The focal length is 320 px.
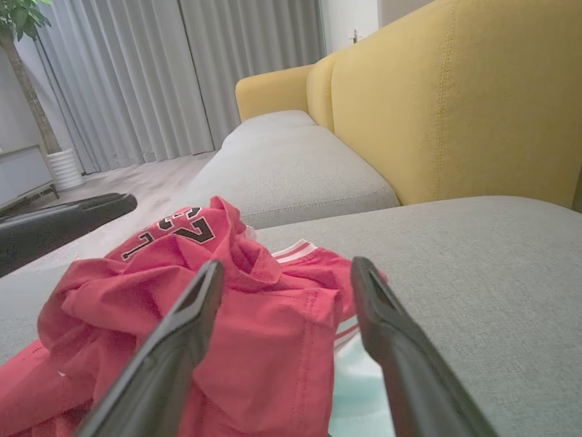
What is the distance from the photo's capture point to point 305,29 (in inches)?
138.43

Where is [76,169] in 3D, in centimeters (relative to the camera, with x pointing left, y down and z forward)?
(221.5, -50.2, 320.9)

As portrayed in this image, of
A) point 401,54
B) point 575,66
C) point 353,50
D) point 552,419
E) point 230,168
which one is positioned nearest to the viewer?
point 552,419

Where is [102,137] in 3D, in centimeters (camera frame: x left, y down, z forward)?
(226.7, -97.6, 378.6)

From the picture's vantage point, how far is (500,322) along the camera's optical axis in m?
0.240

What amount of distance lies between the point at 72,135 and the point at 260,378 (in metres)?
4.561

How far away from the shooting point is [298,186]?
736 millimetres

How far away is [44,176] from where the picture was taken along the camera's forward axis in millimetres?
2738

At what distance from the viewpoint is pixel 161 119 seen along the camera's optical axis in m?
3.757

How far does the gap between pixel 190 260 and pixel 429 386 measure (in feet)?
0.549

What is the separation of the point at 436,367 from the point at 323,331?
0.115 metres

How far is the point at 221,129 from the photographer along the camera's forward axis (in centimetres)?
383.4

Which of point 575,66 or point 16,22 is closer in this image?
point 575,66

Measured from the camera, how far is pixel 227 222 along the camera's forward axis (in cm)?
21.8

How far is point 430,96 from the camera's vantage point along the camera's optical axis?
581mm

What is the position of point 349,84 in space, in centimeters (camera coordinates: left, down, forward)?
(-21.2, -49.1, 120.1)

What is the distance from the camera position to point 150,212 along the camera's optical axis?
6.375ft

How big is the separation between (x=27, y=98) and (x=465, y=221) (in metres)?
3.835

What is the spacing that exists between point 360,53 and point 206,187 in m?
0.657

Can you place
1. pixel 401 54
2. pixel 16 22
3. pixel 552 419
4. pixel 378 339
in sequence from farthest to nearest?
pixel 16 22, pixel 401 54, pixel 552 419, pixel 378 339

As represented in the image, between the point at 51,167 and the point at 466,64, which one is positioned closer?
the point at 466,64

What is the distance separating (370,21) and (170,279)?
207.2 cm

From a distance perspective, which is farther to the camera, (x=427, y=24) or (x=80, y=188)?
(x=80, y=188)
